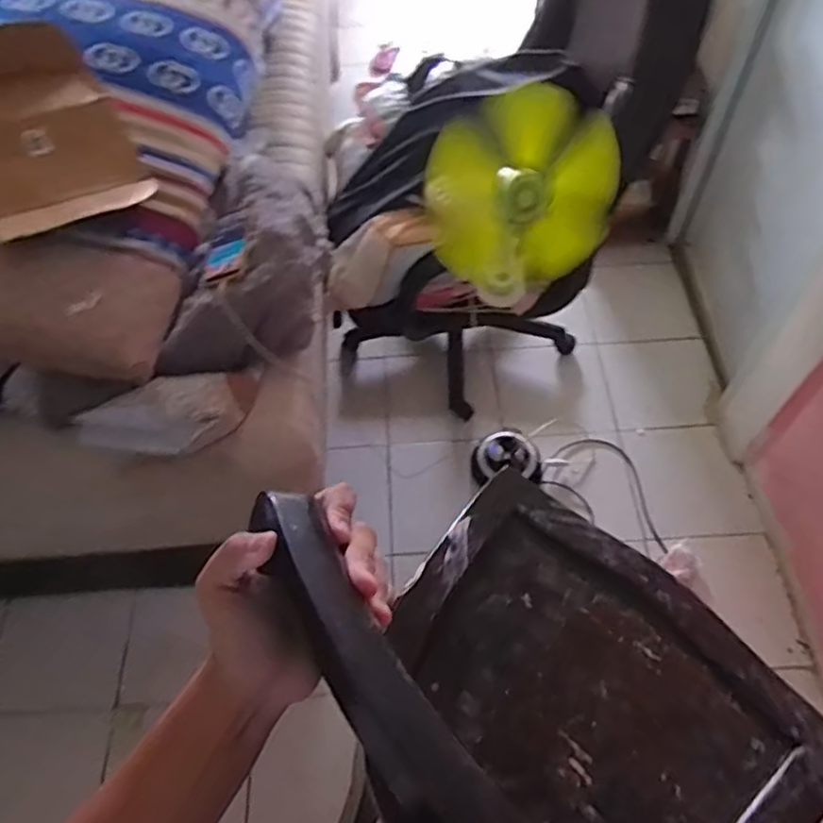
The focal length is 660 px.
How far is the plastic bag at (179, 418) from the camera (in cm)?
101.9
